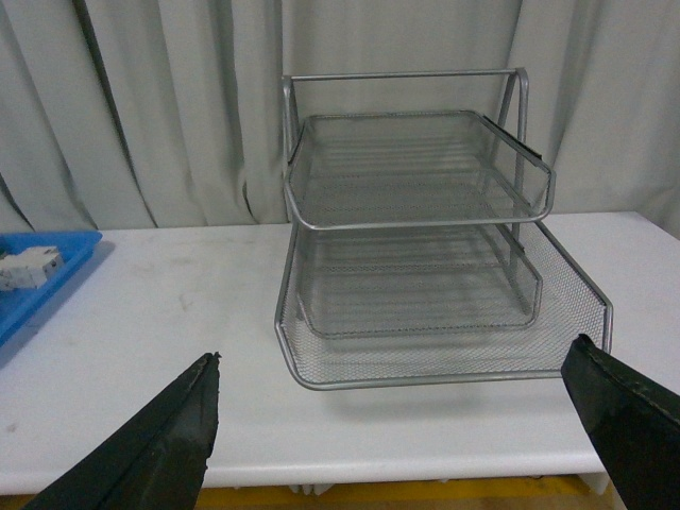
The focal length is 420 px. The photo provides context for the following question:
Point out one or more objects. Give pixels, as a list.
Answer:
- rack (415,213)

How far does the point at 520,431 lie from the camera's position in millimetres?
378

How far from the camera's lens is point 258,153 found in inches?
26.14

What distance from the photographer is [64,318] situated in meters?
0.53

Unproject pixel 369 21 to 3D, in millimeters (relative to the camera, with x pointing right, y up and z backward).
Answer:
(40, 328, -579)

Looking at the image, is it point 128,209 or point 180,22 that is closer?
point 180,22

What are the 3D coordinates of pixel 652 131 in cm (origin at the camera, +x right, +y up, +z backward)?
(47.1, 19.4, -63.1)

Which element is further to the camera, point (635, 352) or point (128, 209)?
point (128, 209)

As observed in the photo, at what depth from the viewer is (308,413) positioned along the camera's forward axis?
0.40m

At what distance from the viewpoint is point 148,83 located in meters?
0.61

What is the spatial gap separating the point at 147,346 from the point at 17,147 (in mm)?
433

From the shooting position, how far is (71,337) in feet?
1.65

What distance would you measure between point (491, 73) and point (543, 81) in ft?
0.30

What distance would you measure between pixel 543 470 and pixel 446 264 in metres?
0.30

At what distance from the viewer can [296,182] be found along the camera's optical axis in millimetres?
467

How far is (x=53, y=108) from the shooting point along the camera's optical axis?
60.9cm

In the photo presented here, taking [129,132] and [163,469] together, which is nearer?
[163,469]

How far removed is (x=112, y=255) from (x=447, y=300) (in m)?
0.51
